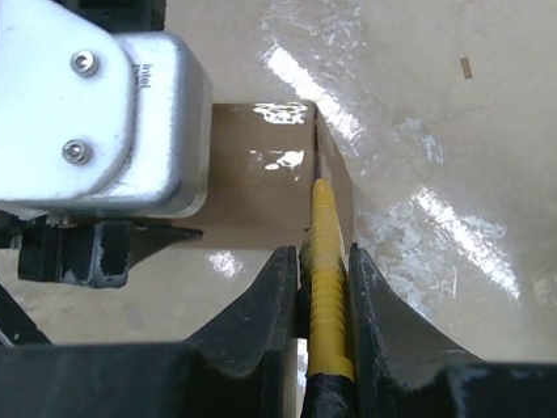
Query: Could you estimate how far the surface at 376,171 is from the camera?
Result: 41.3cm
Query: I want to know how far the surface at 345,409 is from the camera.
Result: 8.9cm
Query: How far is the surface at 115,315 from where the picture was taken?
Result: 45.9cm
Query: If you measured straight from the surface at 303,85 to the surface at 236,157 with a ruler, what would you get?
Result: 20.8cm
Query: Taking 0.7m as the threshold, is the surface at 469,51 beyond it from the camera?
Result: No
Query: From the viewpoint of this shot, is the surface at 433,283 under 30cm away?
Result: No
